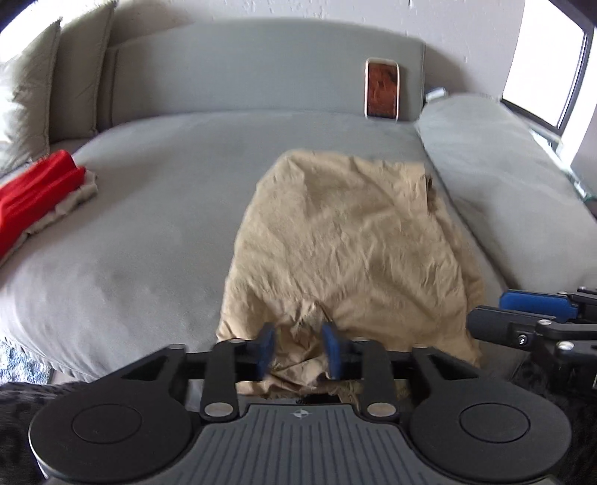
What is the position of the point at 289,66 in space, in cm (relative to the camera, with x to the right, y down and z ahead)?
(-2.7, -46.9, 54.2)

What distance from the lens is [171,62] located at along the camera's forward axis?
0.532 metres

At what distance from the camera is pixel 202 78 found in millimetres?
559

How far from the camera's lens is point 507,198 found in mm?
316

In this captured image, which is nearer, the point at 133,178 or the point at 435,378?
the point at 435,378

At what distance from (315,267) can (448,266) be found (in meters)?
0.089

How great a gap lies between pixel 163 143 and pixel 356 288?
474mm

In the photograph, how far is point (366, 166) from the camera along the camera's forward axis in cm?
25.3

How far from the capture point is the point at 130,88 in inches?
22.04

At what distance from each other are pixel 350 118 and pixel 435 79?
0.380 m

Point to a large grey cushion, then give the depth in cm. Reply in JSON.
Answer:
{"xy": [500, 179], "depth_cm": 34.3}

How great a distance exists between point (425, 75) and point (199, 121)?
648 mm

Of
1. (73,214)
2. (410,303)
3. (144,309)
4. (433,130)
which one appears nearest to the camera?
(410,303)

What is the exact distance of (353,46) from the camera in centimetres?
50.7

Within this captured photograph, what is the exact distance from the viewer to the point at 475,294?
0.160 meters

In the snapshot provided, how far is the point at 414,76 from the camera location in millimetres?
529

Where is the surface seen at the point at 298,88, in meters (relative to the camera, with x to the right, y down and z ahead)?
(-0.005, -0.417, 0.570)
